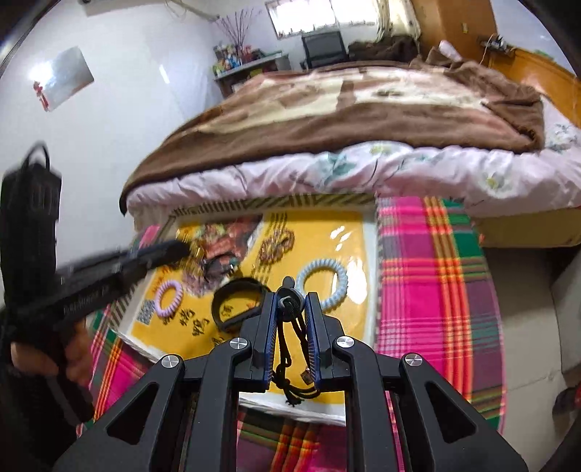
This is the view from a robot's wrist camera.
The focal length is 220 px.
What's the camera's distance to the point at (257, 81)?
130.9 cm.

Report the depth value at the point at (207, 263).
28.2 cm.

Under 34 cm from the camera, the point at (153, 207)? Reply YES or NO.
NO.

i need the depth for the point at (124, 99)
100.0 cm.

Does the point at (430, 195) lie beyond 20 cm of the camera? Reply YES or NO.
YES.

